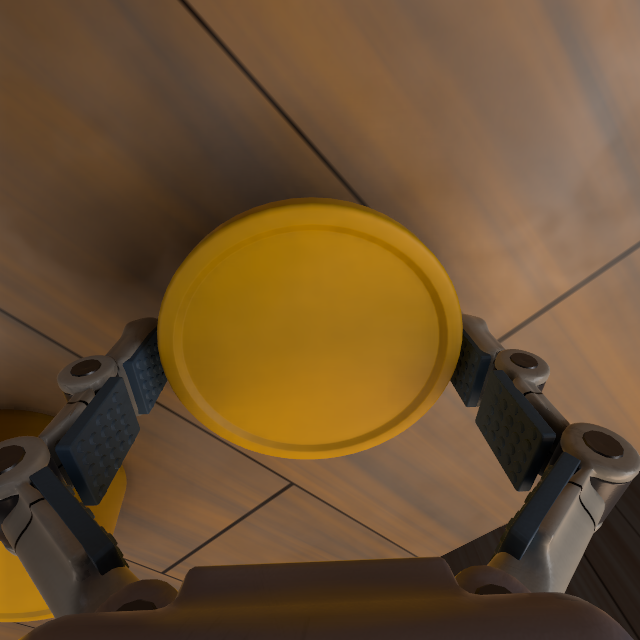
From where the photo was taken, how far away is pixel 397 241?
9.3cm

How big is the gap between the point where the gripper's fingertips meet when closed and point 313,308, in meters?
0.038

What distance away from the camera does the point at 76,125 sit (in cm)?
11.9

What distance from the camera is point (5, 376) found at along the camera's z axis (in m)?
0.169

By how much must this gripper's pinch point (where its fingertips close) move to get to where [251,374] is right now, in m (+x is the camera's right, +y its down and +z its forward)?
(-0.018, 0.010, -0.025)

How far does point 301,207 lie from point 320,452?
89 millimetres

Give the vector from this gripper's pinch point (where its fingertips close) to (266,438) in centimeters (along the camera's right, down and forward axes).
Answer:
(-1.5, 3.6, -1.1)

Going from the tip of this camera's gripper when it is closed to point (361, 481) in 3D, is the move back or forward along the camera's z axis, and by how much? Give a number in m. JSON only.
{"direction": "forward", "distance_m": 0.080}

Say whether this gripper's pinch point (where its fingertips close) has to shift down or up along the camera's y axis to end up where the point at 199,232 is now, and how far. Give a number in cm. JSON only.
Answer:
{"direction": "up", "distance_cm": 4.2}

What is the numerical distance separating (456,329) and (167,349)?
0.088m

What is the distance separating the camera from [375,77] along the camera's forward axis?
11.7 centimetres

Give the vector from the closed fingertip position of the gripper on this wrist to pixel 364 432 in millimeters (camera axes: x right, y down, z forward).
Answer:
(21, 34, -10)

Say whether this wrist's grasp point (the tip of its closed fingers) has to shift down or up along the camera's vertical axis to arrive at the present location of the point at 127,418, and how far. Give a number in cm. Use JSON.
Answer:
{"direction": "down", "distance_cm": 2.1}

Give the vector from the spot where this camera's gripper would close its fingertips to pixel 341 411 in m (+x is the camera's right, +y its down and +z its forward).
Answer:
(0.012, 0.024, -0.015)

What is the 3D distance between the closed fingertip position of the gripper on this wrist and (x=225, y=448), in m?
0.101

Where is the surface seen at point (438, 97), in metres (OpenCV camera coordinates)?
(0.040, -0.076, 0.120)

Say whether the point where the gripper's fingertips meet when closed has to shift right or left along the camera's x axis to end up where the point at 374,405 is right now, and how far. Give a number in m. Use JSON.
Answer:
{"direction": "right", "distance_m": 0.023}

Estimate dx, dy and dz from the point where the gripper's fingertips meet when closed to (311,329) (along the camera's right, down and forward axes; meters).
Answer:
(0.002, -0.005, -0.033)

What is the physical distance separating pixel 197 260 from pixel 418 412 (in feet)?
0.288

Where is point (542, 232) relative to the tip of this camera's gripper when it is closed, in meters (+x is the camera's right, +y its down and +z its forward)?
(0.096, -0.044, 0.006)
